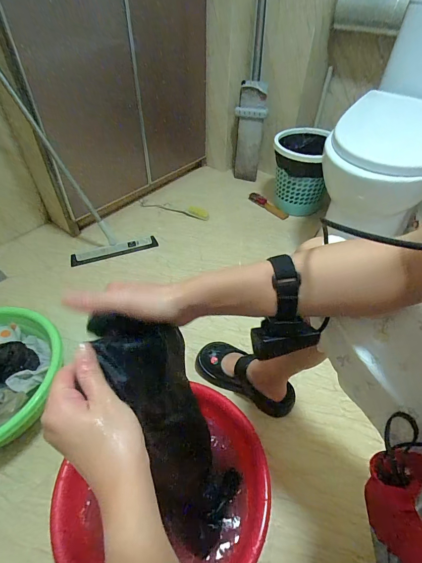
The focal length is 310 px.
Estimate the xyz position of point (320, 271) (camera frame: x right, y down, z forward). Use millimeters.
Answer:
(111, -10, 314)

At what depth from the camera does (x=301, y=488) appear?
65.0 cm

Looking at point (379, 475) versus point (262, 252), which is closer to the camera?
point (379, 475)

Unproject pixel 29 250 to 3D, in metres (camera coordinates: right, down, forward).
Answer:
(-0.647, -0.109, 1.106)

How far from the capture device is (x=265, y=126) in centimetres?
134.4

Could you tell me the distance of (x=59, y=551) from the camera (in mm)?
474

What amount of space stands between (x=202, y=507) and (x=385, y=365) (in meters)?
0.433

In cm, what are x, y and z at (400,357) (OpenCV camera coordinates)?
(21.0, 8.4, 34.5)

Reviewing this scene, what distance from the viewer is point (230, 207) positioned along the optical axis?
4.262ft

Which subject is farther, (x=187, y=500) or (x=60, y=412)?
(x=187, y=500)

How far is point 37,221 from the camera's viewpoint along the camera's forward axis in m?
1.154

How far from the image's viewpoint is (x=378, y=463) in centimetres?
37.6

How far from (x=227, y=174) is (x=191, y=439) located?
1.200 m

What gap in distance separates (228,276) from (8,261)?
103.8cm

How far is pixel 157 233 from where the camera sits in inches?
46.30

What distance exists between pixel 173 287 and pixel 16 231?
107.8 cm

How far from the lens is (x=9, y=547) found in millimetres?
562

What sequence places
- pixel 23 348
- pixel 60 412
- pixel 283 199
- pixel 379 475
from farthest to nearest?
pixel 283 199, pixel 23 348, pixel 379 475, pixel 60 412

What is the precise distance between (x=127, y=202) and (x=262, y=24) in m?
0.855

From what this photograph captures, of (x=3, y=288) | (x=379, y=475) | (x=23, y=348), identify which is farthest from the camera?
(x=3, y=288)

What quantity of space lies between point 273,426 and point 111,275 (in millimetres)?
686

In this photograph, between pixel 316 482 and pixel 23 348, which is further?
pixel 23 348

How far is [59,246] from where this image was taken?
1.127m
